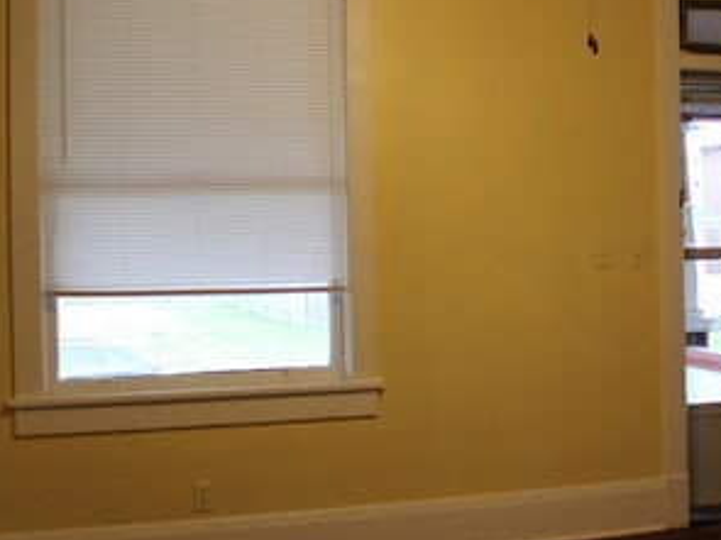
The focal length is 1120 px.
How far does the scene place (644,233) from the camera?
479 cm

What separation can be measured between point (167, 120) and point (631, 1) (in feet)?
6.69

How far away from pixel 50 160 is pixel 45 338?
67cm

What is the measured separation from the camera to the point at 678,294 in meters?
4.82

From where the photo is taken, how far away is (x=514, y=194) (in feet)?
15.3

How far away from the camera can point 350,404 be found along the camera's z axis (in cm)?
452

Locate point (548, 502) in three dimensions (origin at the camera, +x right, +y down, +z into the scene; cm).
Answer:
(80, 98, 470)

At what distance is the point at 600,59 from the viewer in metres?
4.72

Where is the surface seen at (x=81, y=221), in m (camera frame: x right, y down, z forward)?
(-1.04, -0.19, 4.34)

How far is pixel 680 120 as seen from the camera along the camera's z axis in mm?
4870

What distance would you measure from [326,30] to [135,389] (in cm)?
158

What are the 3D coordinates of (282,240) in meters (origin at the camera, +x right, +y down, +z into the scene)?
(-0.30, -0.12, 4.48)

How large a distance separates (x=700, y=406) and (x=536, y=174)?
1394 mm

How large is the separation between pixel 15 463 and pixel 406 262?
5.40ft

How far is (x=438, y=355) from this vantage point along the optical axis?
4.60 metres

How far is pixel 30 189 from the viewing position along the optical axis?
4293mm

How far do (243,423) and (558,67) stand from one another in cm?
196

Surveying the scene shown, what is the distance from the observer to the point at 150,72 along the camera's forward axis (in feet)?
14.3
